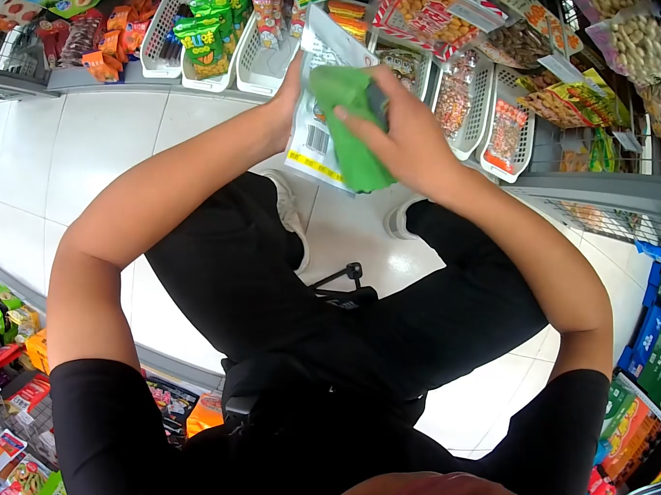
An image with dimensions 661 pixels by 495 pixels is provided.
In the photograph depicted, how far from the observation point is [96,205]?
204 millimetres

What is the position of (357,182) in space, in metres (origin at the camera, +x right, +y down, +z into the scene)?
(0.030, -0.068, 0.310)

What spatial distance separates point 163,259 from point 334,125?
0.830ft

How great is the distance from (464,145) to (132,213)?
0.674 meters

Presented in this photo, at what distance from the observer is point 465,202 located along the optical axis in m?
0.246

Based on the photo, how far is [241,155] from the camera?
0.879 feet

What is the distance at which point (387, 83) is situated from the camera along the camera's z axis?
22.7 cm

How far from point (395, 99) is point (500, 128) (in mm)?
551

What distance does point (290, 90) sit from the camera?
0.264 m

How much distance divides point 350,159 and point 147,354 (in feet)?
2.768

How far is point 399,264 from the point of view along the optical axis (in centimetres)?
82.9

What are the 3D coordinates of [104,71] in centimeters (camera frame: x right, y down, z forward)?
(-55.3, -47.6, 49.2)

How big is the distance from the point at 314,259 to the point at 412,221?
0.967ft

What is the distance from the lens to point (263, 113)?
27.1cm

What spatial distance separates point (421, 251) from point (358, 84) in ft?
2.263

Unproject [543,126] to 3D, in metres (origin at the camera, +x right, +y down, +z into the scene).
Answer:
(0.623, -0.348, 0.629)

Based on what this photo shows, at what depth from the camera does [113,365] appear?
162 millimetres

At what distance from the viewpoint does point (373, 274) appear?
2.650ft
